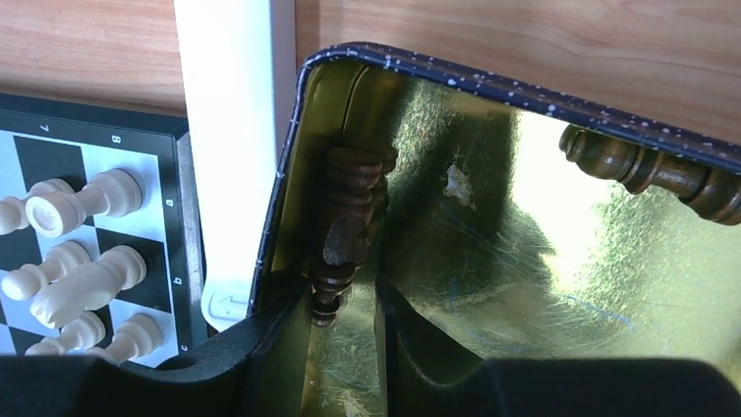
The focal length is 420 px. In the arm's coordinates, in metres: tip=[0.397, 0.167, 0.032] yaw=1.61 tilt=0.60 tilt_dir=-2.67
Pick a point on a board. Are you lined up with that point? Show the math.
Board: pixel (23, 142)
Going straight down, the gripper lands at: (341, 288)
Offset right in the image ≈ -0.122 m
Offset up in the image ≈ 0.048 m
Image right, in the arm's axes = (cos(yaw), sin(yaw)) = (cos(1.61), sin(1.61)) = (-0.039, 0.999)
Image up, in the arm's axes = (-sin(yaw), cos(yaw)) = (-0.999, -0.039)
Move = offset right × image right + offset up × image up = -0.122 × (-0.039, 0.999) + 0.048 × (-0.999, -0.039) = (-0.043, -0.124) m
New position = tip + move = (0.397, 0.167) + (-0.043, -0.124) = (0.354, 0.043) m
Length of the move = √((-0.043)² + (-0.124)²) = 0.131 m
Lined up (within 0.02 m)? 0.131 ≥ 0.02, so no
